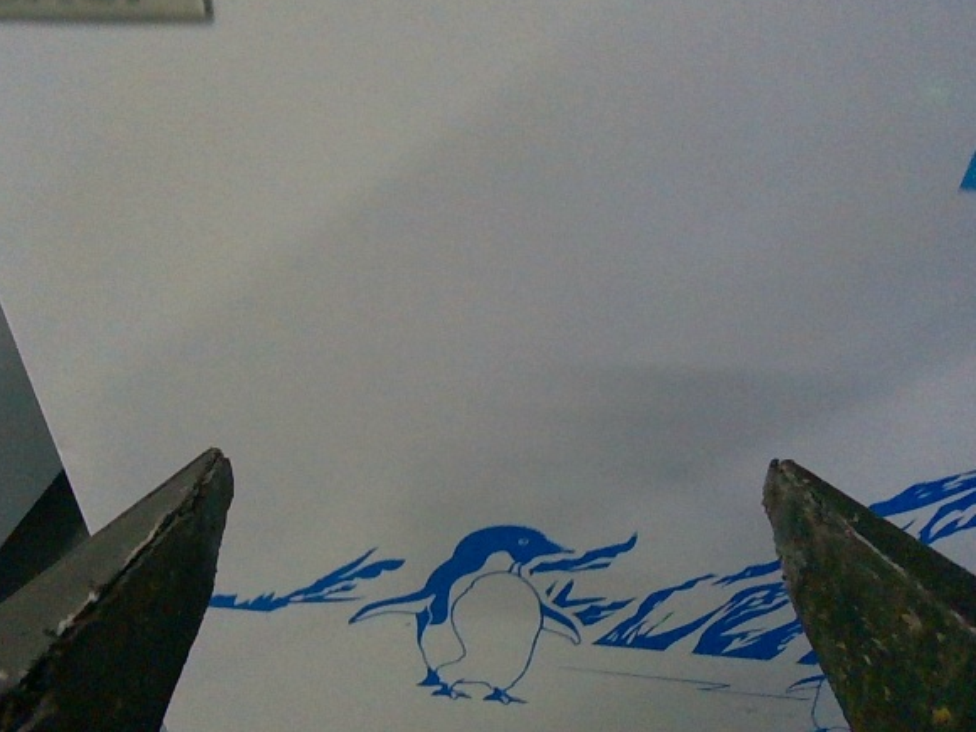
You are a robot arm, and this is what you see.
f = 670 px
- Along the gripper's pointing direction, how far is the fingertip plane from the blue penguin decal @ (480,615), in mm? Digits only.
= 110
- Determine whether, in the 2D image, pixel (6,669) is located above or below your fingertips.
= below
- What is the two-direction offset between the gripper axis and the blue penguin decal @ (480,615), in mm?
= right by 10, down by 175
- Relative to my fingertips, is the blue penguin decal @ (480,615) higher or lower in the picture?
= lower
